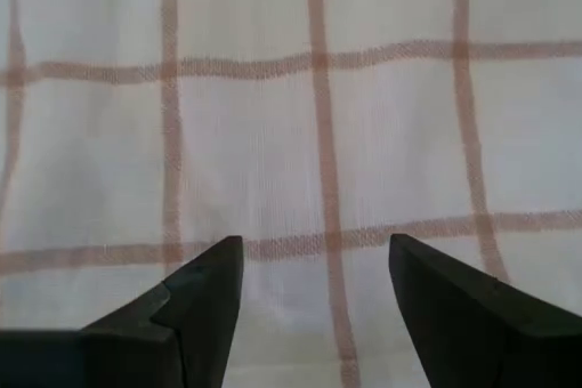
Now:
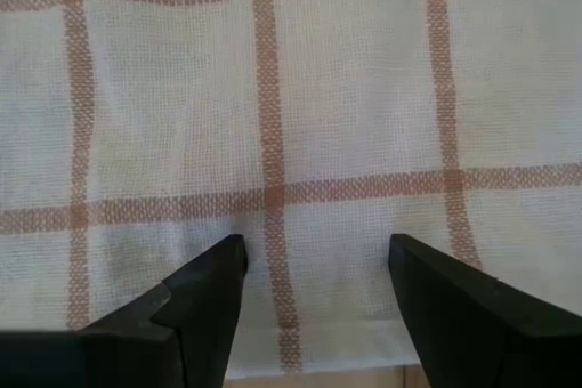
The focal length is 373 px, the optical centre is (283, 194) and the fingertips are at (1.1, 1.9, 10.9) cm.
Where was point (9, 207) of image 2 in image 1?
[112, 242]
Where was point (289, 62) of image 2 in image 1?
[342, 128]
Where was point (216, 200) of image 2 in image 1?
[287, 244]
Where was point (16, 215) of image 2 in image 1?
[118, 249]
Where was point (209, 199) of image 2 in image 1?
[281, 242]
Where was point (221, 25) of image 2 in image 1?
[287, 97]
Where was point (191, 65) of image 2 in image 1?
[263, 130]
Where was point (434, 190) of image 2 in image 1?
[467, 232]
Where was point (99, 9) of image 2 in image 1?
[189, 84]
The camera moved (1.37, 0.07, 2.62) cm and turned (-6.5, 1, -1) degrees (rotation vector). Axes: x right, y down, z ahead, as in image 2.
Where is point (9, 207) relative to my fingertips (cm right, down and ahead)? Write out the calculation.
Match in image 1: (112, 242)
Lens distortion: small
With the camera's turn undone = (112, 242) rotated by (6.5, -1, 1) degrees = (105, 197)
Shift in x = 105 − 9 = 96 px
Pixels from centre = 105 − 283 = -178 px
Depth = (focal length × move right − pixels from centre × move ahead) ÷ shift = (373 × 1.37 − (-178) × 2.62) ÷ 96 = (511.01 − (-466.36)) ÷ 96 = 977.37 ÷ 96 = 10.2 cm
Right of the camera = (x − centre x) × depth ÷ focal length = (9 − 283) × 10.2 ÷ 373 = -7.5 cm
Down from the camera = (y − centre y) × depth ÷ focal length = (207 − 194) × 10.2 ÷ 373 = 0.4 cm
From the fingertips = (right, down, depth) − fingertips = (-7.5, 0.4, 10.2) − (1.1, 1.9, 10.9) = (-8.6, -1.5, -0.7) cm
If I closed now, would that point be between the fingertips? no
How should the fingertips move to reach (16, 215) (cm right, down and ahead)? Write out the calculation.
Match in image 1: (118, 249)
Lens distortion: small
With the camera's turn undone = (118, 249) rotated by (6.5, -1, 1) degrees = (111, 204)
Shift in x = 111 − 16 = 95 px
Pixels from centre = 111 − 283 = -172 px
Depth = (focal length × move right − pixels from centre × move ahead) ÷ shift = (373 × 1.37 − (-172) × 2.62) ÷ 95 = (511.01 − (-450.64)) ÷ 95 = 961.65 ÷ 95 = 10.1 cm
Right of the camera = (x − centre x) × depth ÷ focal length = (16 − 283) × 10.1 ÷ 373 = -7.2 cm
Down from the camera = (y − centre y) × depth ÷ focal length = (215 − 194) × 10.1 ÷ 373 = 0.6 cm
From the fingertips = (right, down, depth) − fingertips = (-7.2, 0.6, 10.1) − (1.1, 1.9, 10.9) = (-8.3, -1.3, -0.8) cm
If I closed now, would that point be between the fingertips? no
